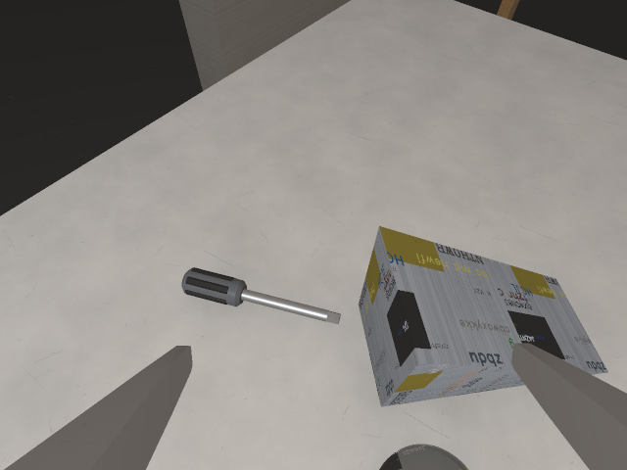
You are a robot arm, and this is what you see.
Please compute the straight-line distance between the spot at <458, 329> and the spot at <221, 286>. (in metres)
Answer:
0.181 m
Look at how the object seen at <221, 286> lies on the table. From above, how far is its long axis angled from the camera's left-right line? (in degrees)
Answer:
15°
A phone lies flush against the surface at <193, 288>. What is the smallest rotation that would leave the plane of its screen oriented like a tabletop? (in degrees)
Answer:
53°
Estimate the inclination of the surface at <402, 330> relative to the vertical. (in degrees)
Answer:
0°
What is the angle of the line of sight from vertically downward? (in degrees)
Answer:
34°
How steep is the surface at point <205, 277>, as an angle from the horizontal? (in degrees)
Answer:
8°
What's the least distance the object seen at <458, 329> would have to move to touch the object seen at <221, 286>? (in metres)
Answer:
0.018 m
